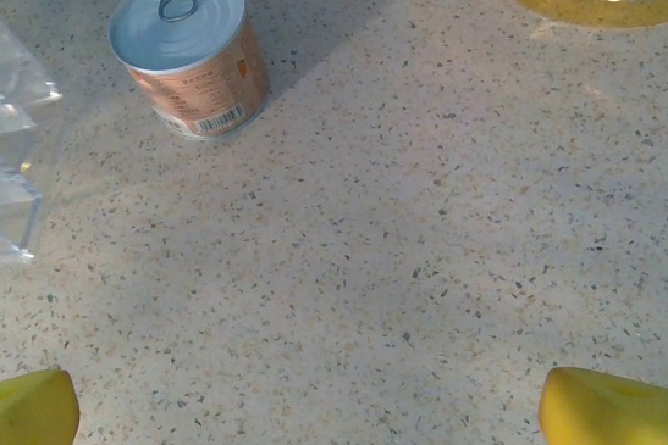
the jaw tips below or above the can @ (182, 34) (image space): Below.
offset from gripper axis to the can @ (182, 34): Left 2.5 inches and up 1.9 inches.
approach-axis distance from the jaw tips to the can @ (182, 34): 7.6 inches.
